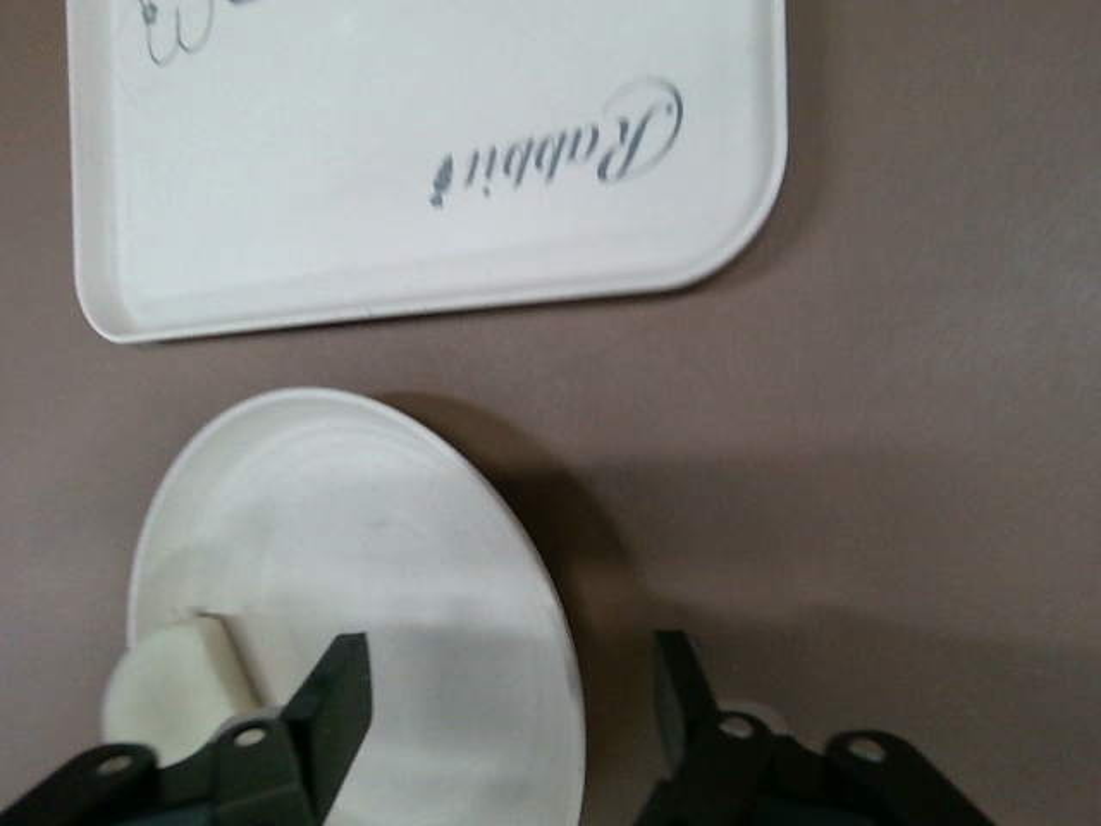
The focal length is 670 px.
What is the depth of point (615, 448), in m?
0.20
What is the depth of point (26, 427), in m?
0.34
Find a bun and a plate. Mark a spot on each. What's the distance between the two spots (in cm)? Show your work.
Bun: pixel (162, 687), depth ≈ 25.1 cm
Plate: pixel (362, 567), depth ≈ 23.3 cm
Difference across the image ≈ 9.6 cm
Depth difference = 25.1 - 23.3 = 1.8 cm
Total distance = √(difference across the image² + depth difference²) = √(9.6² + 1.8²) = 9.8 cm
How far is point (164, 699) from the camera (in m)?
0.25
